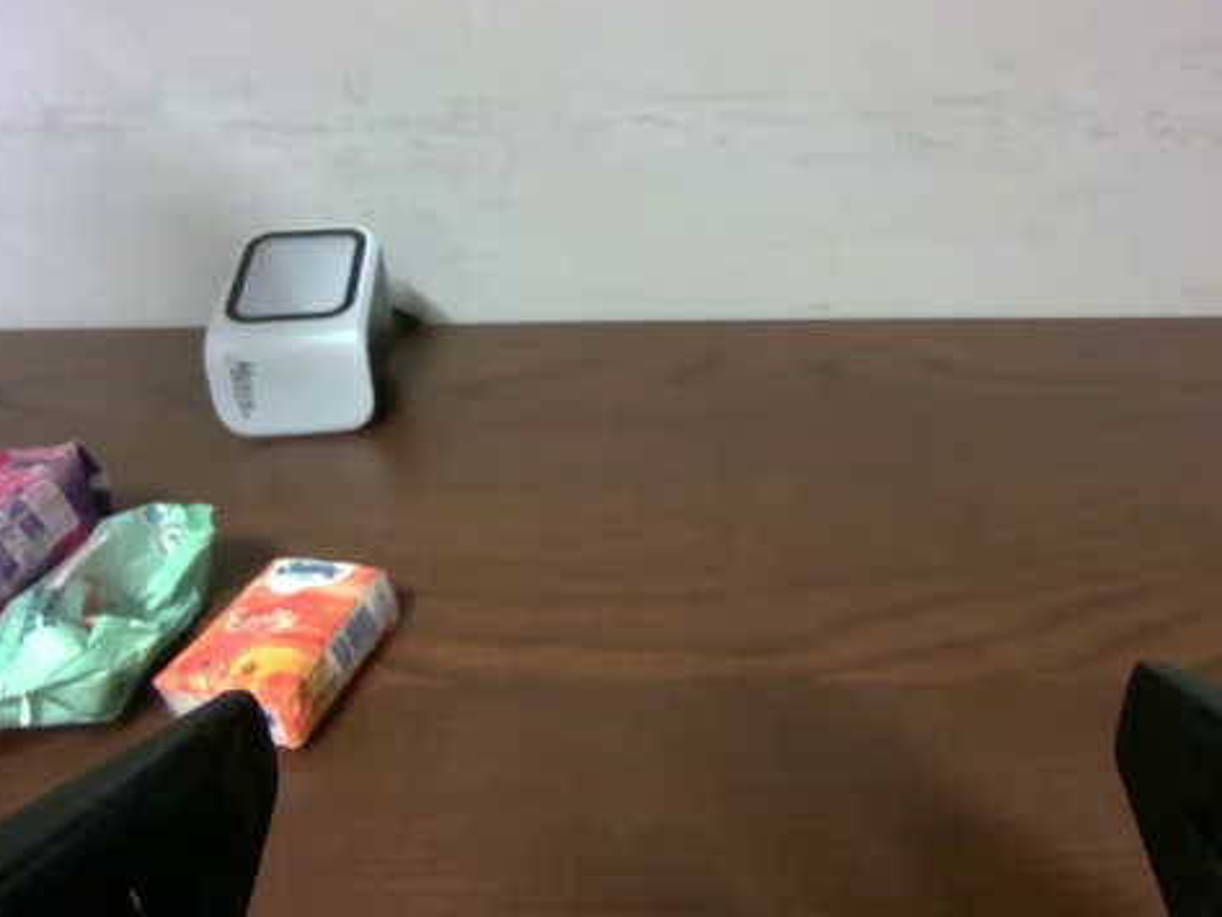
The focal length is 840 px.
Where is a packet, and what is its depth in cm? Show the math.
Location: (50, 672)
Edge pixels: (22, 597), (131, 691)
Size in the image = sqrt((131 - 22)^2 + (691 - 597)^2) = 144 px
Actual size: about 5.2 cm
Depth = focal length * actual size / size in the image = 840 * 5.2 / 144 = 30.3 cm
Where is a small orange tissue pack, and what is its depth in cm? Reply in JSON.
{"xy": [280, 649], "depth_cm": 29.5}
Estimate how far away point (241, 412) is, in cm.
46.8
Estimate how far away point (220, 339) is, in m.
0.454
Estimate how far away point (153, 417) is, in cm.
50.7
